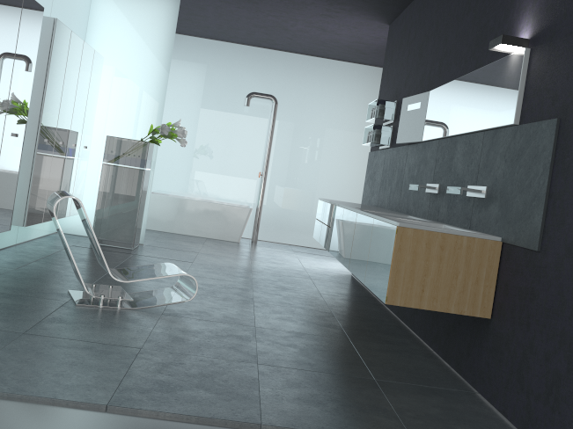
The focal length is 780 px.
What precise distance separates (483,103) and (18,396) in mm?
3979

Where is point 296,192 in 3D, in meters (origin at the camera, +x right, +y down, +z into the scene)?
(0.19, -0.43, 15.47)

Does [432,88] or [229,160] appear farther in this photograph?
[229,160]

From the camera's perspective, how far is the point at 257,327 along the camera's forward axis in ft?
21.5

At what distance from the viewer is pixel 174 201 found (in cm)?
1418

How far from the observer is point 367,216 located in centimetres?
648

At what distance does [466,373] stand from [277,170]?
10.1 metres

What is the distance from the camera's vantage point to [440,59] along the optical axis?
791 cm

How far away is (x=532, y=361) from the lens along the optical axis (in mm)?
4501

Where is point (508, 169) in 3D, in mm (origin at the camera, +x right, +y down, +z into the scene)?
(1527, -312, 5319)

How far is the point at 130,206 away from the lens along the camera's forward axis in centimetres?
1072

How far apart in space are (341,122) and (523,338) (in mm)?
11065

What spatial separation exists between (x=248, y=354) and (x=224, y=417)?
147cm

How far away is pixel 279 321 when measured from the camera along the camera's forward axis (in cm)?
699

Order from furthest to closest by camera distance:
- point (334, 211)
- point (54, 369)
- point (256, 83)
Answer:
1. point (256, 83)
2. point (334, 211)
3. point (54, 369)

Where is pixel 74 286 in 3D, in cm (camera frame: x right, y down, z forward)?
(-194, 65, 725)

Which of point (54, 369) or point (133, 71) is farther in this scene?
point (133, 71)

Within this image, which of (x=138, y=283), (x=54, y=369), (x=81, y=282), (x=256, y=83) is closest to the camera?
(x=54, y=369)

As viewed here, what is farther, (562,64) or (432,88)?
(432,88)

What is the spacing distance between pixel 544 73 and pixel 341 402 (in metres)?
2.43

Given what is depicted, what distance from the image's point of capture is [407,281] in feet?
17.2

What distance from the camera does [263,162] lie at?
14.7m

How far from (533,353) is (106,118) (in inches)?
327
